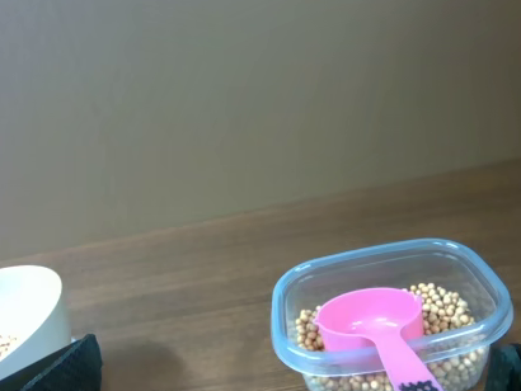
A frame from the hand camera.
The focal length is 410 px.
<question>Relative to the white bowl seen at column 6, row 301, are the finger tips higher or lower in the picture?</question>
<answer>lower</answer>
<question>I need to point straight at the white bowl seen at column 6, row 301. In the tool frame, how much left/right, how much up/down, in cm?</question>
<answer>26.8 cm to the left, 15.7 cm down</answer>
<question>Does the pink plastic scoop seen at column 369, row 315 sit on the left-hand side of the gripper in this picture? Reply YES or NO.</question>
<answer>NO</answer>
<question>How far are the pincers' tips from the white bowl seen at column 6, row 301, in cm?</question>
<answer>38.6 cm</answer>
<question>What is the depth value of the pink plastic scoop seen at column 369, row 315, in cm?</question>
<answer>31.8 cm</answer>
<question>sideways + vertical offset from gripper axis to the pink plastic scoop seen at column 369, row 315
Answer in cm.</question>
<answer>5.2 cm to the right, 13.4 cm down</answer>
